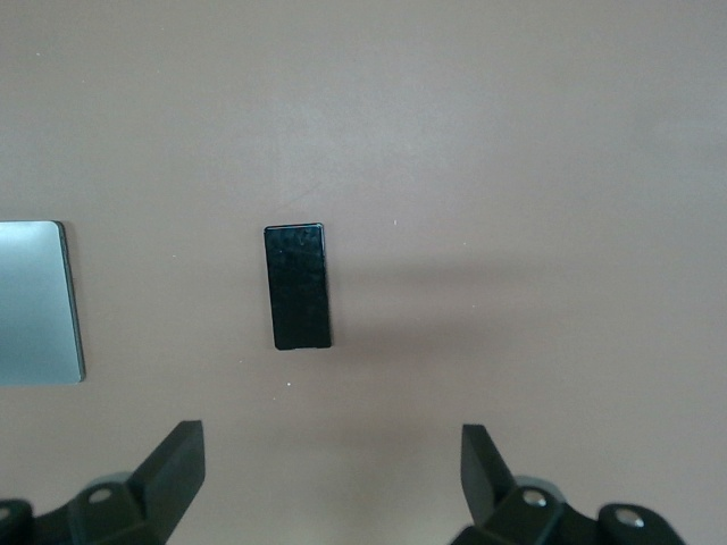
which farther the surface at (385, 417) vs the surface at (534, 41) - the surface at (385, 417)
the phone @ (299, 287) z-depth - 55 cm
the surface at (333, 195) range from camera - 53 cm
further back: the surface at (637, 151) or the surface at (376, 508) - the surface at (376, 508)
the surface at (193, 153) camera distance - 53 cm
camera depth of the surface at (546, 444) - 59 cm
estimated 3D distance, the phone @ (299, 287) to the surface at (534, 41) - 40 cm
